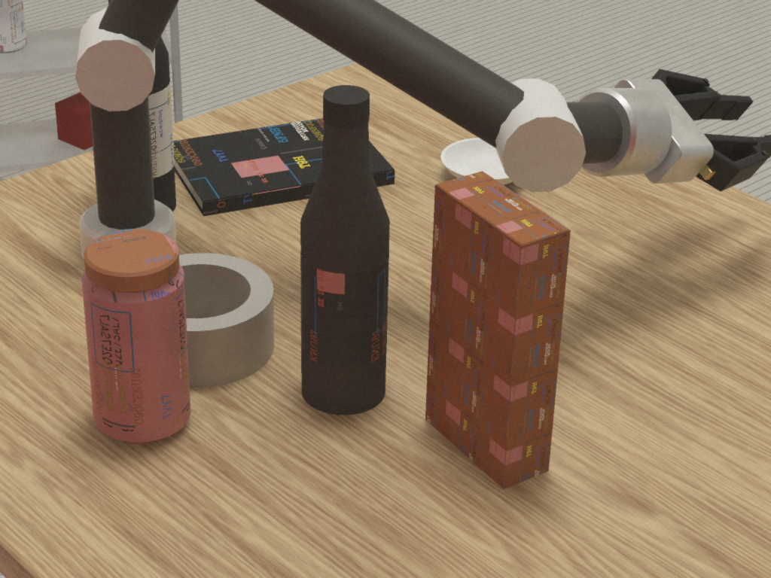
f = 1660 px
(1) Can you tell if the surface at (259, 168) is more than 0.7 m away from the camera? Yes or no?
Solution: yes
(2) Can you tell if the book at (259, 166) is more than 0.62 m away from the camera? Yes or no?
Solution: yes
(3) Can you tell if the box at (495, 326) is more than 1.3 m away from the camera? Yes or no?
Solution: no
